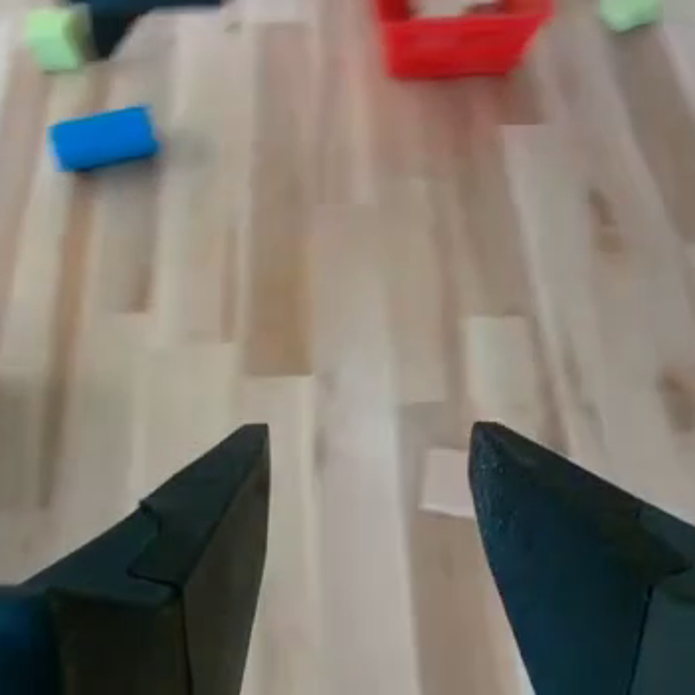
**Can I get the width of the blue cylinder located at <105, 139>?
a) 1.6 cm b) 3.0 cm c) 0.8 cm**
b)

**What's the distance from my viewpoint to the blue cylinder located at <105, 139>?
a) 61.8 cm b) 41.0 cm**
b)

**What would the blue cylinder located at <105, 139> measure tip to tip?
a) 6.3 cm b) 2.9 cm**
a)

